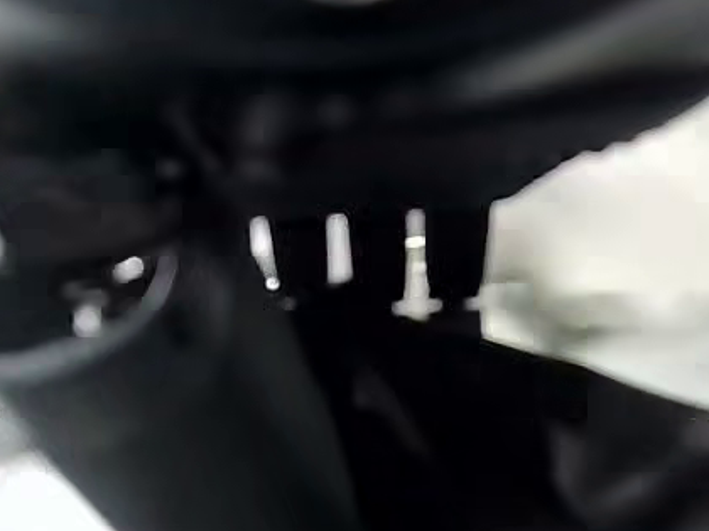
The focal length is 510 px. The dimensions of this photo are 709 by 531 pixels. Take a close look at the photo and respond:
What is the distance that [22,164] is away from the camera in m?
0.056

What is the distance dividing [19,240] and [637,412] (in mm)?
113

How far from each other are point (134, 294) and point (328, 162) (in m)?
0.028

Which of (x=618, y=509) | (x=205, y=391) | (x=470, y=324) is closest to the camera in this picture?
(x=205, y=391)

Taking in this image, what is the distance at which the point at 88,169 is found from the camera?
58mm

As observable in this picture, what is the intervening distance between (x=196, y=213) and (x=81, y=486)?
3.9cm

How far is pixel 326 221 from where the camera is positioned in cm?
12.1

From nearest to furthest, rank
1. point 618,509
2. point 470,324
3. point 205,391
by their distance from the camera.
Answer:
point 205,391, point 618,509, point 470,324

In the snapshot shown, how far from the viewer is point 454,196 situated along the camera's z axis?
77 mm

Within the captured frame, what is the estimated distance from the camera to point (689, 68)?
6.1 centimetres

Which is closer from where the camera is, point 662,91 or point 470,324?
point 662,91

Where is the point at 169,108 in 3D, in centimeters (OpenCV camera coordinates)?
(-2.1, -1.7, 5.8)

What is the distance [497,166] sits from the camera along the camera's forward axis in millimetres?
71

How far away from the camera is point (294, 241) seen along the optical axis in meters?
0.127

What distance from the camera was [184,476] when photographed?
6.3 centimetres

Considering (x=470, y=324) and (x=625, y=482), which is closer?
(x=625, y=482)

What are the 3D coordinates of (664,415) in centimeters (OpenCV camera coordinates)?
(6.6, 3.2, 10.4)

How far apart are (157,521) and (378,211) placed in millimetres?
54

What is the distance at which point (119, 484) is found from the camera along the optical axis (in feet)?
0.209

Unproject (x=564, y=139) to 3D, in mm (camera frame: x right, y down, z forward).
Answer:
(28, -17, 67)

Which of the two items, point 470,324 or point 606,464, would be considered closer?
point 606,464
